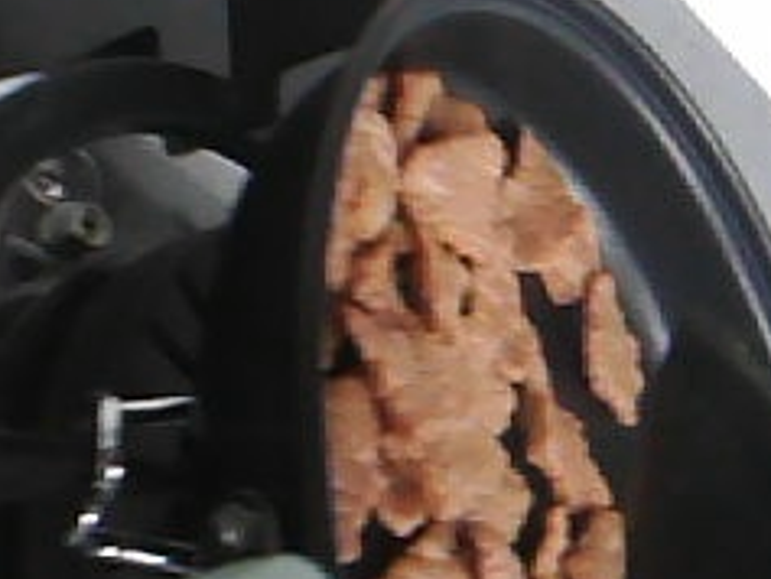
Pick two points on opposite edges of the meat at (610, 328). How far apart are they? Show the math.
Actual span ≈ 2.5 cm
Opposite edges: (605, 271), (619, 420)
Span in the image = sqrt((619 - 605)^2 + (420 - 271)^2) = 150 px
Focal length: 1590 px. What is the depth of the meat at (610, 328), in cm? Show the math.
Distance = focal length * actual span / span in the image = 1590 * 2.5 / 150 = 26.5 cm
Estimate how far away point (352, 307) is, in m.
0.201
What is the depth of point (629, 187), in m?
0.279
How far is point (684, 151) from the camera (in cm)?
27.7
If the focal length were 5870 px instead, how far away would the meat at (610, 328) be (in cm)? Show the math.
Distance = focal length * actual span / span in the image = 5870 * 2.5 / 150 = 97.8 cm
